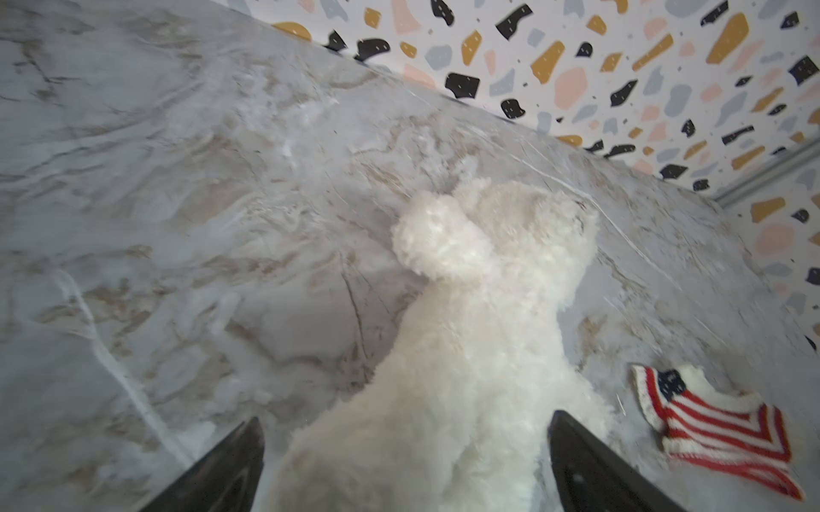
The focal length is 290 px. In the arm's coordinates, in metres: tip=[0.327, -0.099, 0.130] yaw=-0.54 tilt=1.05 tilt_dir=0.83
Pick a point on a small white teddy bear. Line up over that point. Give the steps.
Small white teddy bear: pixel (434, 441)
Going straight down, the gripper lands at: (374, 442)
Offset right in the picture ~ 0.028 m
Offset up in the picture ~ 0.000 m
Picture right, in the arm's axes = (cos(yaw), sin(yaw)) = (cos(-0.54), sin(-0.54)) = (0.858, -0.514)
Picture up, in the arm's axes = (-sin(yaw), cos(yaw)) = (0.514, 0.858)
Move = offset right * picture right + offset up * picture up = 0.028 * (0.858, -0.514) + 0.000 * (0.514, 0.858) = (0.024, -0.014) m
New position = tip + move = (0.327, -0.099) + (0.024, -0.014) = (0.351, -0.113) m
Distance to move = sqrt(0.024**2 + (-0.014)**2) = 0.028 m
Lined up already (within 0.02 m)? 0.028 >= 0.02, so no
